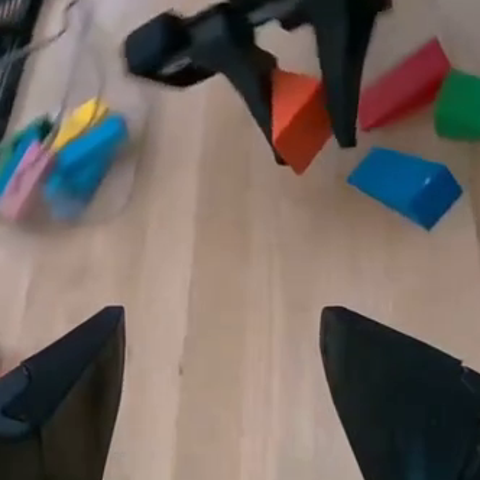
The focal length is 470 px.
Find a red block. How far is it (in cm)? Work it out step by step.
Location: (399, 94)
Endpoints: (390, 71), (417, 108)
Size in pixels = √((417 − 390)² + (108 − 71)²) = 46 px
Real size ≈ 3.0 cm
Distance = focal length × real size ÷ size in pixels = 470 × 3.0 ÷ 46 = 30.7 cm
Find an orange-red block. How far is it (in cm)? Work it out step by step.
Location: (300, 125)
Endpoints: (301, 74), (301, 172)
Size in pixels = 172 − 74 = 98 px
Real size ≈ 5.2 cm
Distance = focal length × real size ÷ size in pixels = 470 × 5.2 ÷ 98 = 24.9 cm
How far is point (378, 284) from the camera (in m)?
0.28
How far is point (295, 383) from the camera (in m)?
0.29
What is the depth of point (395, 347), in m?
0.08
